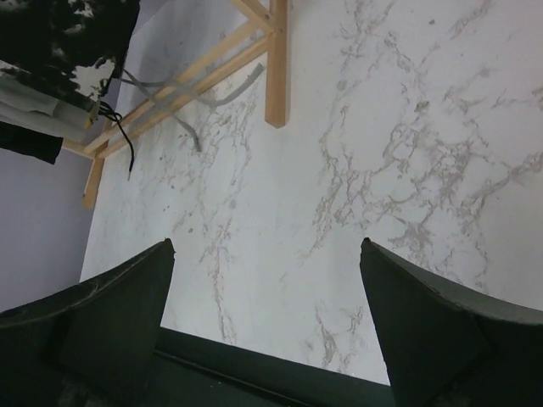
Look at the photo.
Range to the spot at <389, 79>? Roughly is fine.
Approximately 0.32 m.
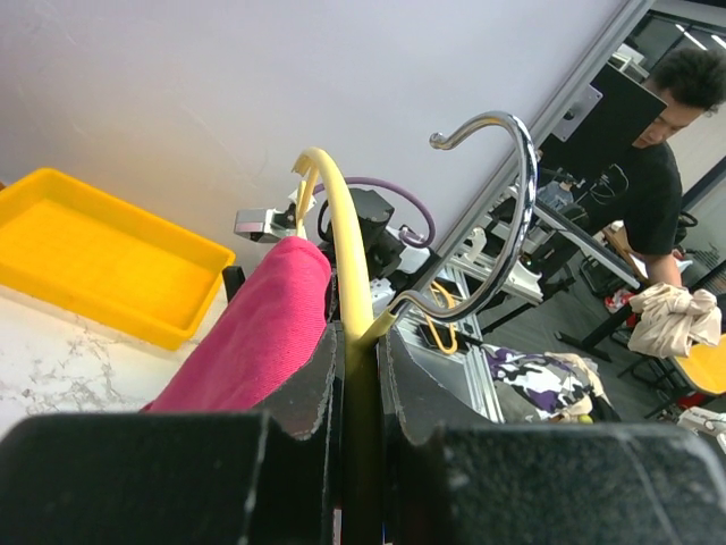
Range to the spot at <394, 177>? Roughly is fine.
Approximately 0.86 m.
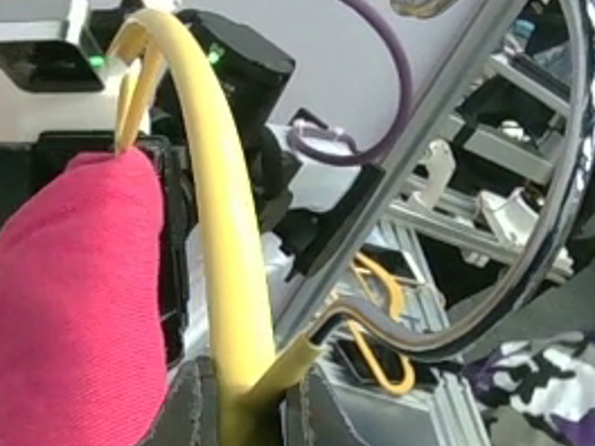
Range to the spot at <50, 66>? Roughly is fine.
Approximately 0.38 m.
